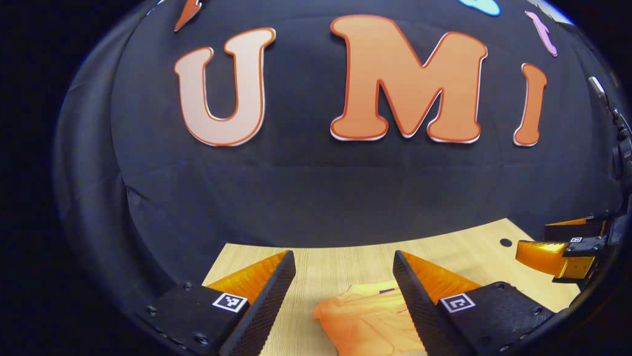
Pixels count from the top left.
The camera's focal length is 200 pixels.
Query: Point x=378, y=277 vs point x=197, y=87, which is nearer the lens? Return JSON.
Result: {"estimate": "point x=197, y=87"}
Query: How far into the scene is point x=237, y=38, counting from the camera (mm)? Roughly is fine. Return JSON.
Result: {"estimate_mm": 318}
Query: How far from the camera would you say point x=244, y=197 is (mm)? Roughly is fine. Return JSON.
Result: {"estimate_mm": 493}
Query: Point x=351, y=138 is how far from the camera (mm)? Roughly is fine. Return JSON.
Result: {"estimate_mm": 406}
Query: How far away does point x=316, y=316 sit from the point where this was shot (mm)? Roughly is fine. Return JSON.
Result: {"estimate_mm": 341}
